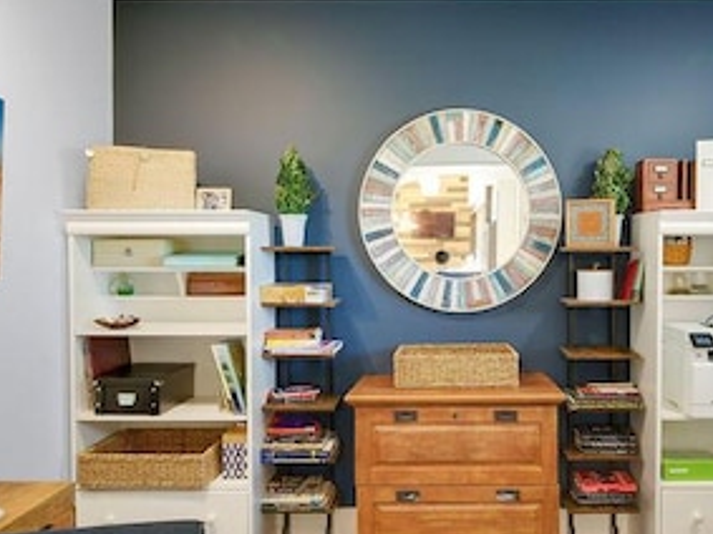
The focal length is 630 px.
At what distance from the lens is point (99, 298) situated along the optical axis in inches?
115

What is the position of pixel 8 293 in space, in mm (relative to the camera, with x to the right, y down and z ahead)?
(-1198, 85, 2490)

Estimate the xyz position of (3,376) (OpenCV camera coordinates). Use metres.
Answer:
(-1.20, 0.38, 2.47)

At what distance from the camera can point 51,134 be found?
8.92 feet

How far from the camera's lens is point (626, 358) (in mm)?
2594

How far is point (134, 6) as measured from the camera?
10.2 ft

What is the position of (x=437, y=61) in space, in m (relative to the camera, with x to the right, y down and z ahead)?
(0.40, -0.97, 2.90)

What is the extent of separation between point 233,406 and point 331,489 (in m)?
0.57

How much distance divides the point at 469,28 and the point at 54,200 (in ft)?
6.28

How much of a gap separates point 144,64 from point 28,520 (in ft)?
6.68

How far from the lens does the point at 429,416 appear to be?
2423 millimetres

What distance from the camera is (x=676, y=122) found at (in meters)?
2.76

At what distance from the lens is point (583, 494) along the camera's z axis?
260 cm

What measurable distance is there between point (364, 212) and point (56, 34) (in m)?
1.42

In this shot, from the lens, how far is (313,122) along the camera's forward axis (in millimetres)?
3005

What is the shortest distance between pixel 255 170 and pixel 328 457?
134 centimetres

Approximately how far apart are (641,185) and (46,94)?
2462 mm

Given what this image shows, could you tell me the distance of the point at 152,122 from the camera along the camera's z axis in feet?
10.3

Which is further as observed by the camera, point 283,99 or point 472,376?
point 283,99

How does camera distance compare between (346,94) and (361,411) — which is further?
(346,94)
